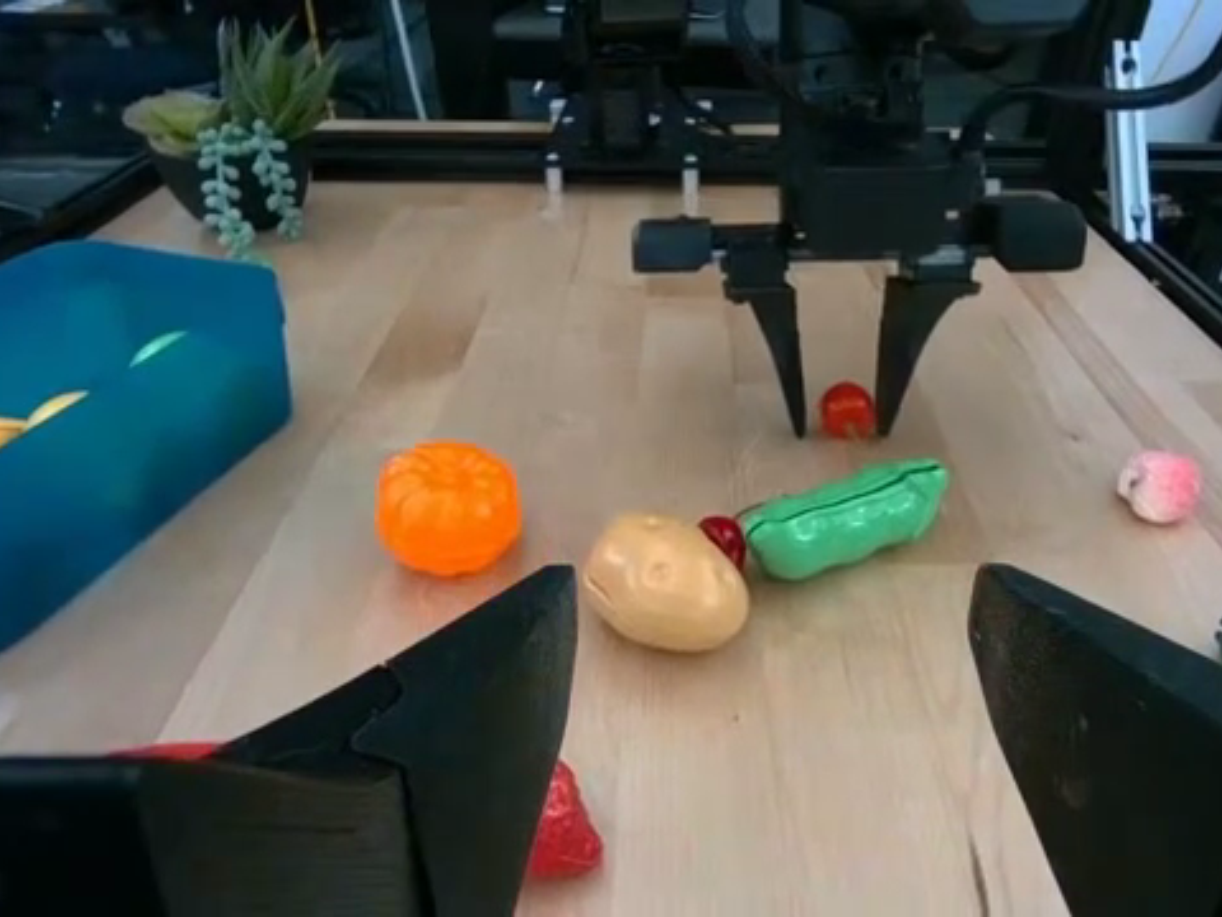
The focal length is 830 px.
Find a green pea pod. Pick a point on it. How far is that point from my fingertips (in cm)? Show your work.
Where the fingertips would meet: pixel (763, 611), depth: about 11.0 cm
Green pea pod: pixel (818, 531), depth: about 29.1 cm
Forward = object depth - fingertip depth = 29.1 - 11.0 = 18.1 cm
Right of the fingertips: about 3.6 cm
Down from the fingertips: about 0.3 cm
Total distance = sqrt(forward^2 + right^2 + down^2) = sqrt(18.1^2 + 3.6^2 + 0.3^2) = 18.5 cm
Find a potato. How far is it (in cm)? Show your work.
Pixel: (665, 589)
Edge pixels: (605, 529), (719, 643)
Size in the image = sqrt((719 - 605)^2 + (643 - 529)^2) = 161 px
Real size: about 5.3 cm
Depth = focal length * real size / size in the image = 830 * 5.3 / 161 = 27.3 cm
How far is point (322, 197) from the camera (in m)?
0.621
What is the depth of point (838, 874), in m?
0.218
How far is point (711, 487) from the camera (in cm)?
35.1
